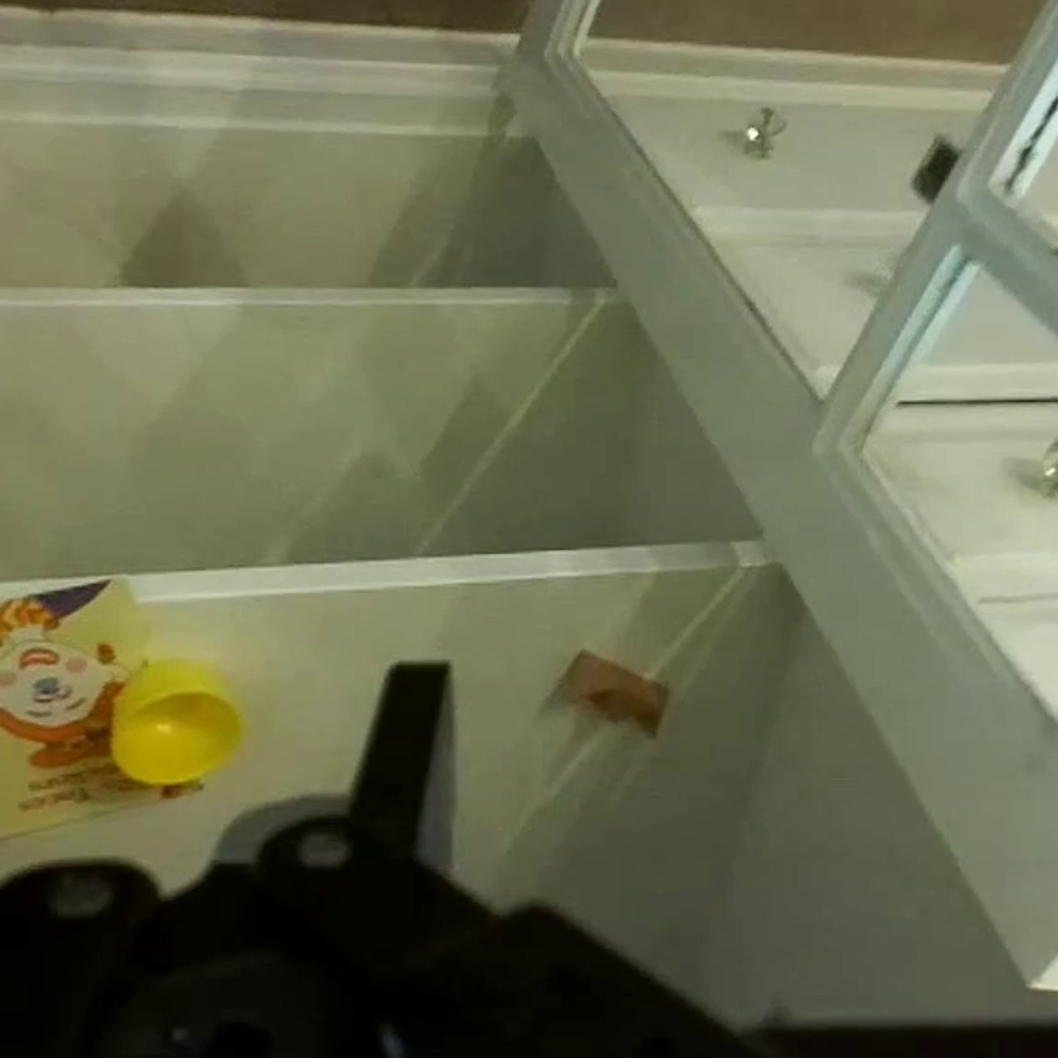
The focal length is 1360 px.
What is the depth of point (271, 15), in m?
1.131
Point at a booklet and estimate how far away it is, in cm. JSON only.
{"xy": [28, 706], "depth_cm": 63.4}
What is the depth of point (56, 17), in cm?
108.6
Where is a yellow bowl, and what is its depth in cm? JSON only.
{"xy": [173, 723], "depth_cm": 62.9}
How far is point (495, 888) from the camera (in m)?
0.808
